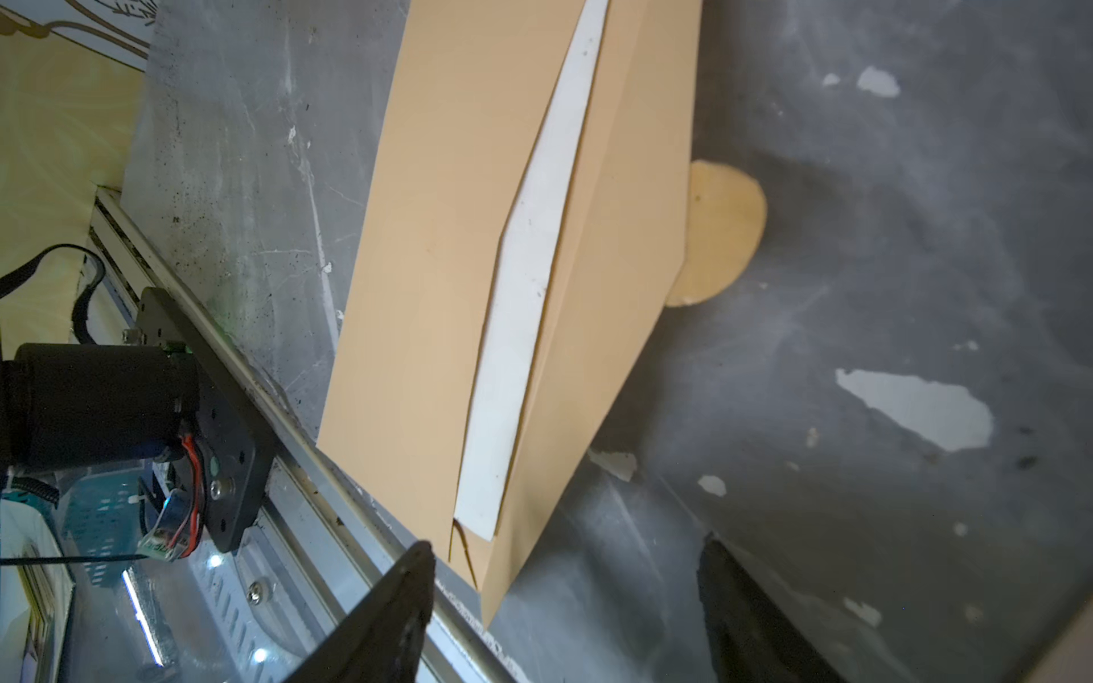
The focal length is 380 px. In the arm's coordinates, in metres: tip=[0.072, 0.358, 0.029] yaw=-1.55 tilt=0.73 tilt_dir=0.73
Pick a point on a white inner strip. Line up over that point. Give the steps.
White inner strip: at (526, 308)
Spot straight below the gripper: (598, 531)
Offset right in the image ≈ -0.025 m
Offset up in the image ≈ 0.064 m
Image right, in the arm's axes = (cos(yaw), sin(yaw)) = (cos(-1.55), sin(-1.55)) = (0.021, -1.000)
Image up, in the arm's axes = (-sin(yaw), cos(yaw)) = (1.000, 0.021)
Move = offset right × image right + offset up × image up = -0.025 × (0.021, -1.000) + 0.064 × (1.000, 0.021) = (0.063, 0.026) m
New position = tip + move = (0.072, 0.358) + (0.063, 0.026) = (0.135, 0.384) m
Length of the move = √(0.063² + 0.026²) = 0.068 m
Already lined up (within 0.02 m)? 0.068 ≥ 0.02, so no
